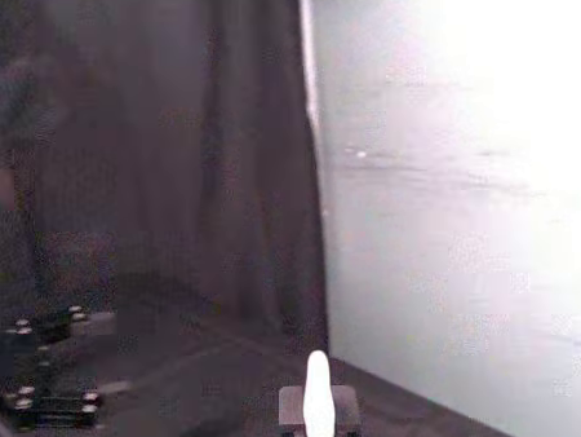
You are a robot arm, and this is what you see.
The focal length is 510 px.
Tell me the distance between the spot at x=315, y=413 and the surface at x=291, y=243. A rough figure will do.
~0.78 m
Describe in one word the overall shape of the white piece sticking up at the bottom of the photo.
Elongated
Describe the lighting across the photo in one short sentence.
The right side is overexposed and very bright, while the left side is dark.
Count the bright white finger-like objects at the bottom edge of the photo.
There is one bright white finger-like object at the bottom edge.
